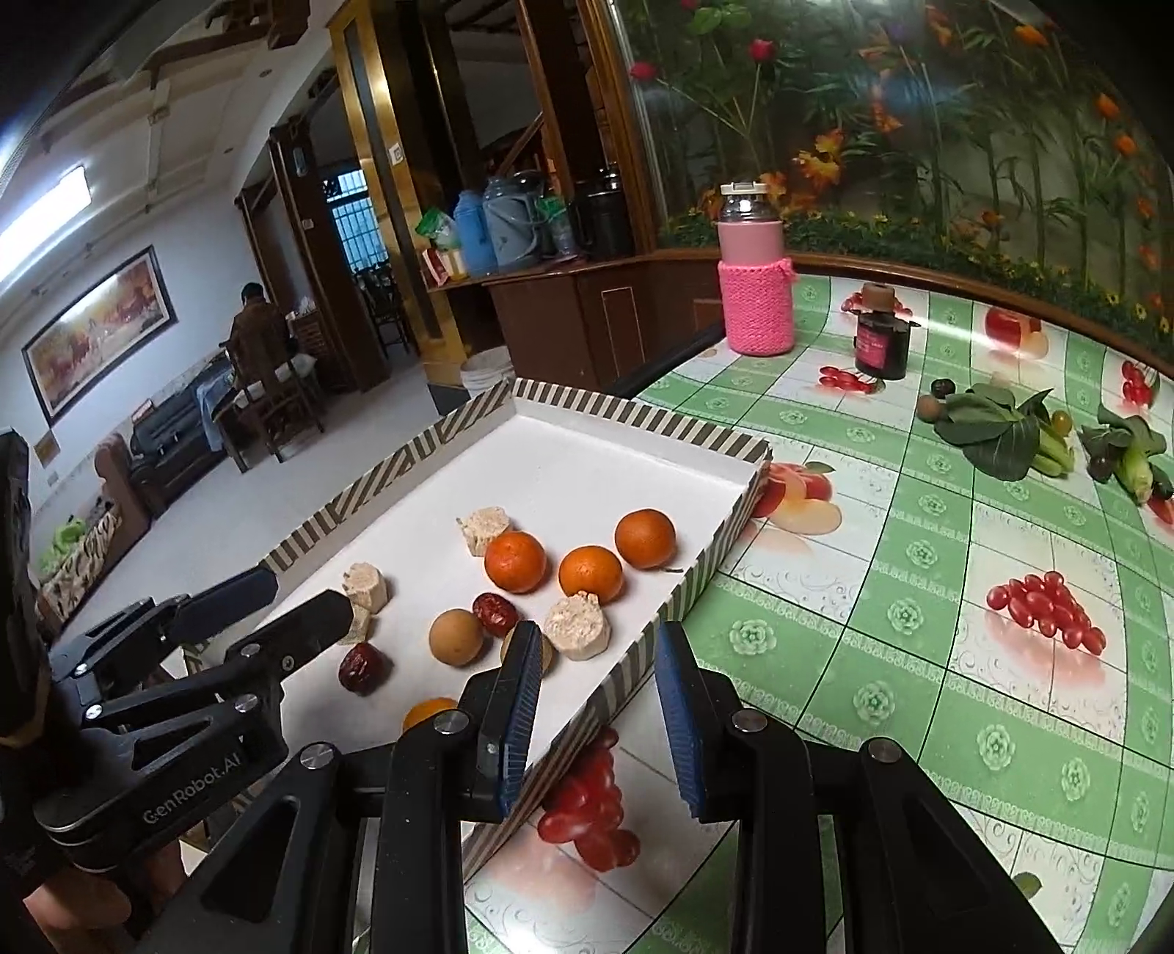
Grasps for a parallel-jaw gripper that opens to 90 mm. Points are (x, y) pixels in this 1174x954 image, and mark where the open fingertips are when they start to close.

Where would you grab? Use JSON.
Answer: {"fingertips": [[459, 591], [571, 538]]}

